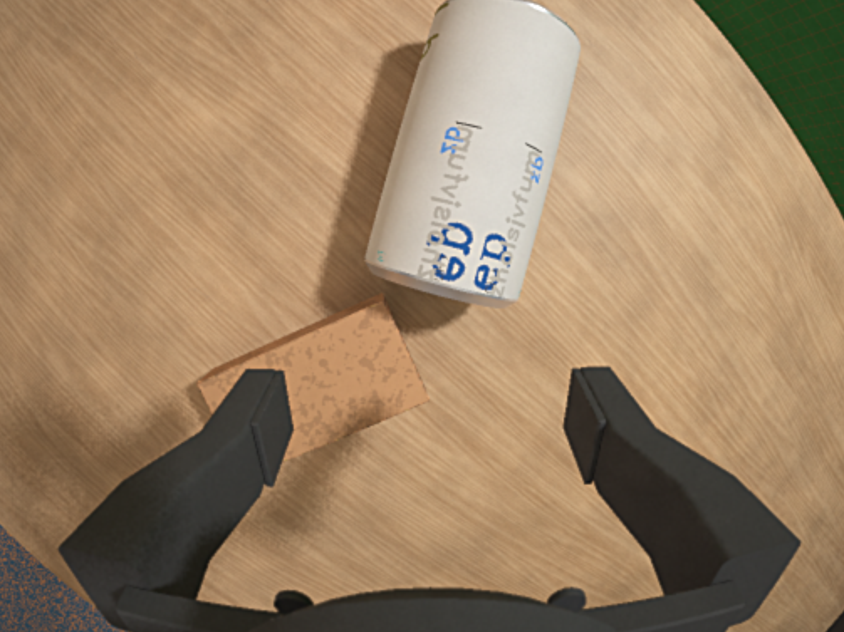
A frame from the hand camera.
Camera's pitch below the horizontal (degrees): 79
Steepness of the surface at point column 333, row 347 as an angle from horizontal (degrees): 0
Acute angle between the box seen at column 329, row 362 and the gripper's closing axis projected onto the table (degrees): 23
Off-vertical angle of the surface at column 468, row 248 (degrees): 88
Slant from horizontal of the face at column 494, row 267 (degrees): 23
